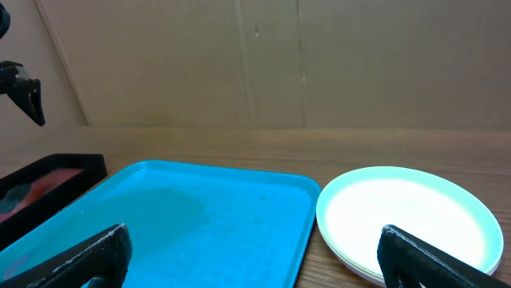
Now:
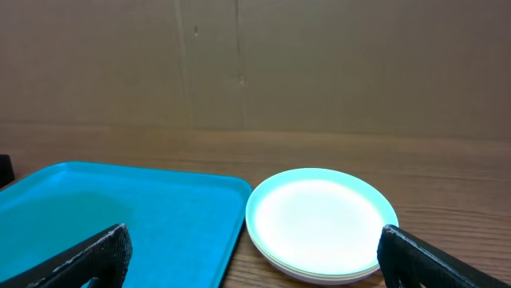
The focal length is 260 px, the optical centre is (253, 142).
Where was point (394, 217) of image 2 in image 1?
[494, 223]
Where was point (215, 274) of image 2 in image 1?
[287, 272]
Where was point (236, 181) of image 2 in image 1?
[303, 179]
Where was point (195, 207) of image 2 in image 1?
[263, 205]
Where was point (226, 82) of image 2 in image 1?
[287, 80]
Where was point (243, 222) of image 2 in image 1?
[314, 221]
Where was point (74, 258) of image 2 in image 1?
on the gripper
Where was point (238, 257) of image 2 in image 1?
[310, 257]
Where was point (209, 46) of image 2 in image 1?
[270, 45]
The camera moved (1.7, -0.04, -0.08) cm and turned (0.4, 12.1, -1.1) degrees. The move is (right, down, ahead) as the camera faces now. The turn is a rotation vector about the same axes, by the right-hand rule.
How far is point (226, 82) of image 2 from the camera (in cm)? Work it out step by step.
Match in image 1: (287, 80)
Lens distortion: small
Corrected for the turn = (287, 80) rotated by (-0.4, -12.1, 1.1) degrees = (233, 82)
Shift in x = 233 − 226 = 7 px, too small to triangulate
Depth by eye ≈ 61.3 cm
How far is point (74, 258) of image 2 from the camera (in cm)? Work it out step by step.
Match in image 1: it moves with the camera, so can't triangulate
Depth by eye ≈ 6.7 cm
